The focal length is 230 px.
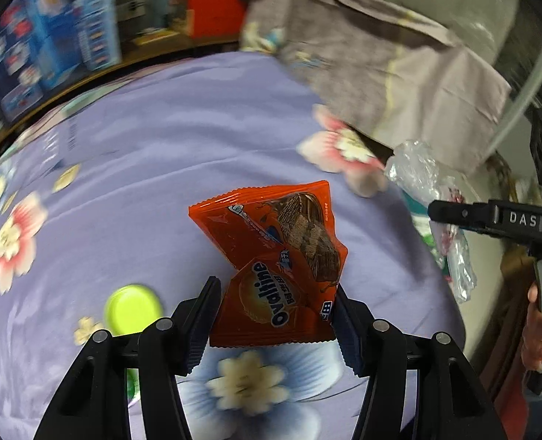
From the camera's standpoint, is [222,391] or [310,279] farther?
[222,391]

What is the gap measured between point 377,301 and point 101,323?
0.917 feet

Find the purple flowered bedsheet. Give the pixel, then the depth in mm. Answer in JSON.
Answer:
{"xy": [166, 141], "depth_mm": 271}

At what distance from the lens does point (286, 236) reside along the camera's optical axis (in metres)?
0.101

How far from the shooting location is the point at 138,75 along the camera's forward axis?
0.312 metres

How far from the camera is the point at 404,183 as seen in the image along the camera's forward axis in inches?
6.89

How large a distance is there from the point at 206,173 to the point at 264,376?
8.78 inches

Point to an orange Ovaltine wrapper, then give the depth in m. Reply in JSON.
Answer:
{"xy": [277, 258], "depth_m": 0.101}

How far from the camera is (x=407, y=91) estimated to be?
0.504 m

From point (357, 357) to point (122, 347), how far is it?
0.275ft

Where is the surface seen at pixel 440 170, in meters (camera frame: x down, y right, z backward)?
(-0.047, 0.157, -0.164)

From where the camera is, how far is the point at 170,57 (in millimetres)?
475

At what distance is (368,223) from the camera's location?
0.254 meters

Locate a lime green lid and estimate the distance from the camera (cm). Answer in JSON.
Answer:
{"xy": [131, 310], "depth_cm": 16.6}

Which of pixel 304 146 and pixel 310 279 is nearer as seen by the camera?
pixel 310 279

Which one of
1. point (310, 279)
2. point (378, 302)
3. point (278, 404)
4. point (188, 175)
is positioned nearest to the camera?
point (310, 279)

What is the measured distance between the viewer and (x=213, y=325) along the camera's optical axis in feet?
0.304

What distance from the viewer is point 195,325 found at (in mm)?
72

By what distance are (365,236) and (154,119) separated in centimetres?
33.5

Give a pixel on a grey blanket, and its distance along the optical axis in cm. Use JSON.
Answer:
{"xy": [388, 60], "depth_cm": 49.1}

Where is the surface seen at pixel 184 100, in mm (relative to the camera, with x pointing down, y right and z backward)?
(-195, -141, -312)
